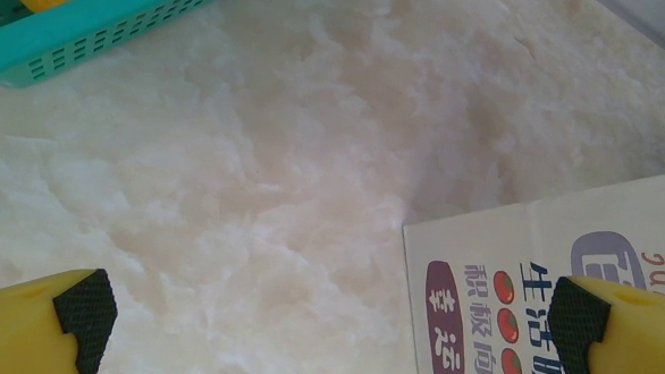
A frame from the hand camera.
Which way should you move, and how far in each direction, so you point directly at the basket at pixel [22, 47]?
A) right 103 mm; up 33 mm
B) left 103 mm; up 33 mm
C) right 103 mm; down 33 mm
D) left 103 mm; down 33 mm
B

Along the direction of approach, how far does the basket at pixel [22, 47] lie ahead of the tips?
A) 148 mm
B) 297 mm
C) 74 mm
C

